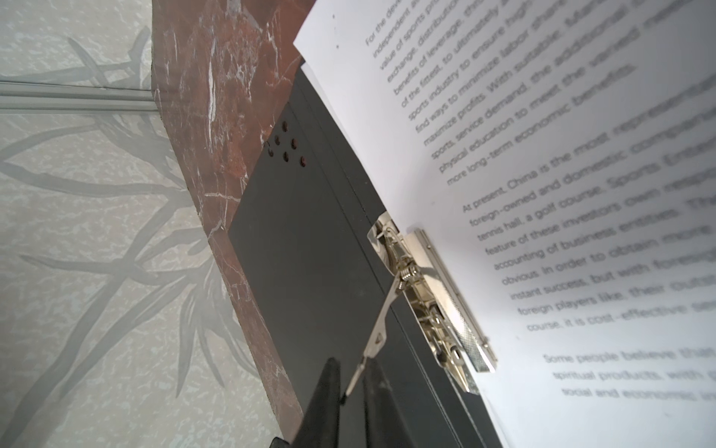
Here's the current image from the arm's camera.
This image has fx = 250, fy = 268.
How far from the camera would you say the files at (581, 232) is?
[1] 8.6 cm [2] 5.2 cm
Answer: [1]
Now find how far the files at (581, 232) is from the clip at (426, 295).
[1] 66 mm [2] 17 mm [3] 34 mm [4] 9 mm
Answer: [1]
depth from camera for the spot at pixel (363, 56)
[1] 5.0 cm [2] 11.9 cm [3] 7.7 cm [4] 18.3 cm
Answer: [2]
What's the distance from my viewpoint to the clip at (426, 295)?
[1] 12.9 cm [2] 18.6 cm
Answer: [1]
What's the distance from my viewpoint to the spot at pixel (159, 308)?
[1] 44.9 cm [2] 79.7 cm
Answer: [1]
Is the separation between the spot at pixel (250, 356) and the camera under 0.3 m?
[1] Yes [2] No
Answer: [2]
